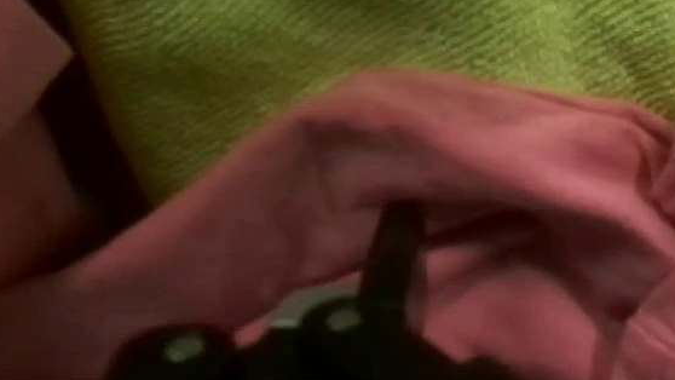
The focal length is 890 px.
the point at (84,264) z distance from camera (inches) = 7.0
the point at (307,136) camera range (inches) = 6.3
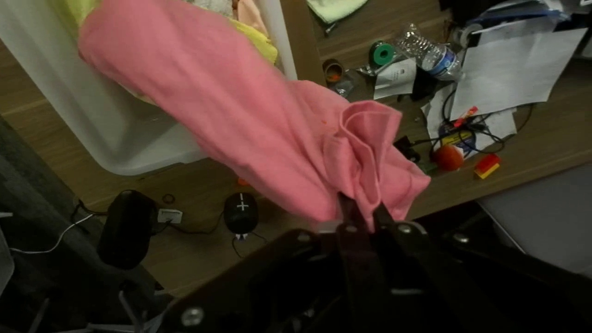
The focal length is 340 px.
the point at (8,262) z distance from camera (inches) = 71.7
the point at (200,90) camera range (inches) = 5.7
